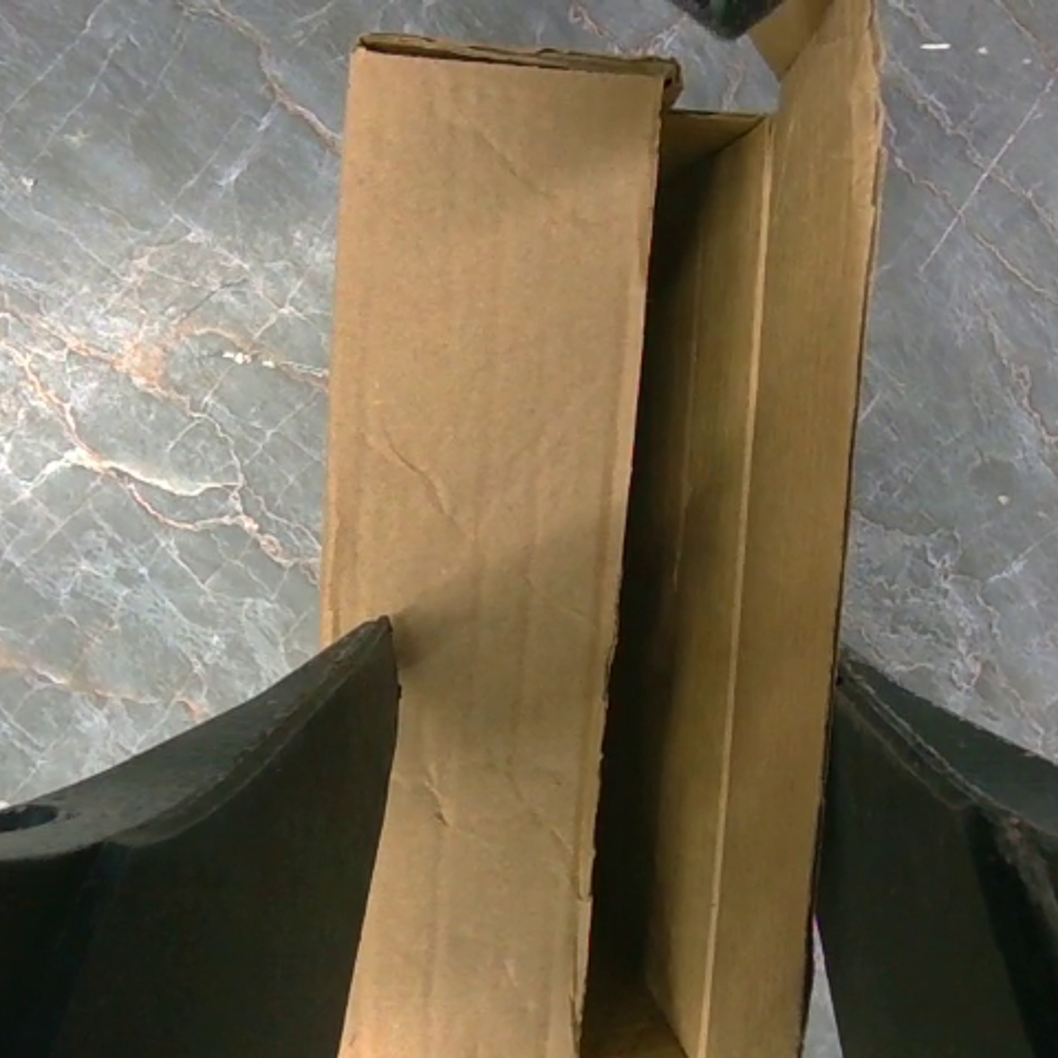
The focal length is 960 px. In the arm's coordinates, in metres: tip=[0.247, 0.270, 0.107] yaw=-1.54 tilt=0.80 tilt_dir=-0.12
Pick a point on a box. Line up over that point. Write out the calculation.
Box: at (605, 247)
Going straight down, the gripper lands at: (583, 634)
Offset right in the image ~ 0.003 m
Offset up in the image ~ 0.061 m
Image right, in the arm's axes = (cos(yaw), sin(yaw)) = (cos(-1.54), sin(-1.54)) = (0.031, -1.000)
Image up, in the arm's axes = (-sin(yaw), cos(yaw)) = (1.000, 0.031)
Move = offset right * image right + offset up * image up = 0.003 * (0.031, -1.000) + 0.061 * (1.000, 0.031) = (0.061, -0.001) m
Target = tip + move = (0.247, 0.270) + (0.061, -0.001) = (0.308, 0.269) m
Length of the move = sqrt(0.061**2 + (-0.001)**2) = 0.061 m
Lined up before moving (within 0.02 m)? 0.061 >= 0.02, so no
